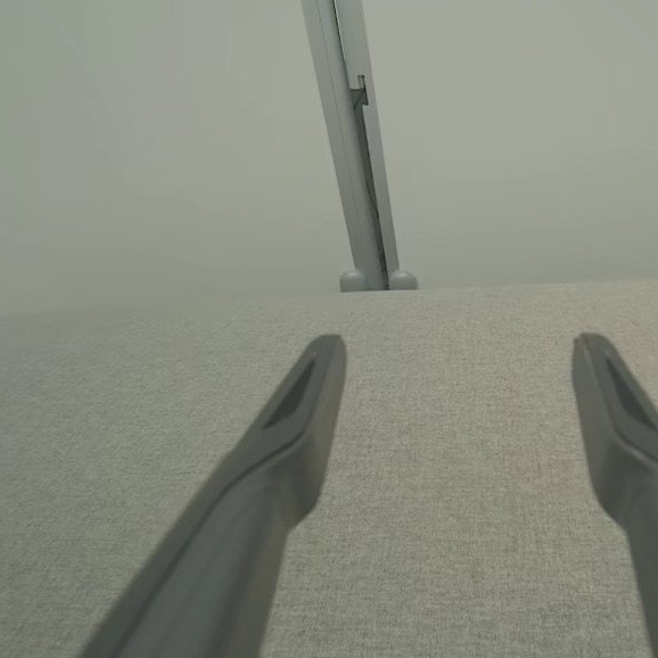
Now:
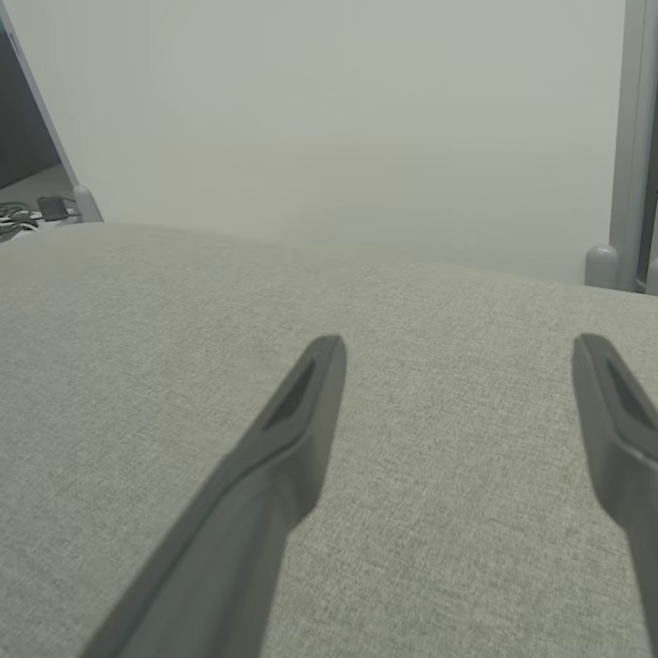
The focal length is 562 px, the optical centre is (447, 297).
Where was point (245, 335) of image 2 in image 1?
[17, 376]
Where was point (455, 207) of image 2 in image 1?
[220, 260]
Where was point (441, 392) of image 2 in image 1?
[182, 373]
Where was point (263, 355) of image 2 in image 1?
[36, 384]
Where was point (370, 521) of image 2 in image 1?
[129, 452]
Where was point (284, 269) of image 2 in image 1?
[48, 326]
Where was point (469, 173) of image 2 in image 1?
[225, 228]
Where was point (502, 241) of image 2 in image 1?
[268, 282]
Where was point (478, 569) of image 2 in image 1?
[203, 454]
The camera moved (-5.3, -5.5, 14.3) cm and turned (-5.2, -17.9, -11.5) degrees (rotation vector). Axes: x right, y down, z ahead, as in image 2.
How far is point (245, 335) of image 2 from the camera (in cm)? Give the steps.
Match in image 1: (17, 376)
Lens distortion: small
With the camera's turn undone = (17, 376) rotated by (5.2, 17.9, 11.5) degrees = (247, 259)
Shift in y = 259 - 335 = -76 px
Pixels from centre = 259 - 297 = -38 px
Depth = (focal length * move down - pixels from centre * move ahead) / shift = (562 * (-5.5) - (-38) * 14.3) / (-76) = (-3091 - (-543.4)) / (-76) = -2547.6 / (-76) = 33.5 cm
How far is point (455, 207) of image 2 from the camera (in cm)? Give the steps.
Match in image 1: (220, 260)
Lens distortion: small
With the camera's turn undone = (220, 260) rotated by (5.2, 17.9, 11.5) degrees = (420, 187)
Shift in x = 420 - 455 = -35 px
Pixels from centre = 420 - 447 = -27 px
Depth = (focal length * move right - pixels from centre * move ahead) / shift = (562 * (-5.3) - (-27) * 14.3) / (-35) = (-2978.6 - (-386.1)) / (-35) = -2592.5 / (-35) = 74.1 cm
